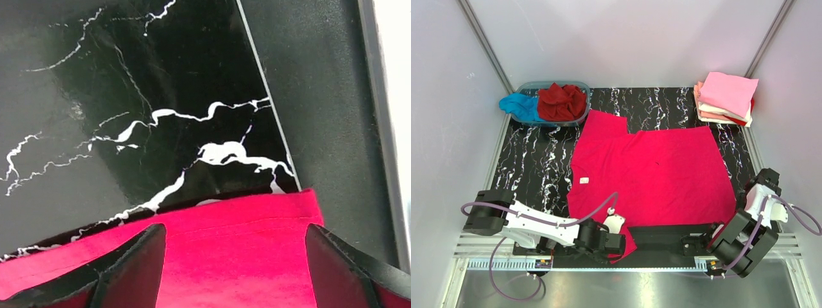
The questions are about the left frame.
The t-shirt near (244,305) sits 6.7 cm from the gripper's fingertips.
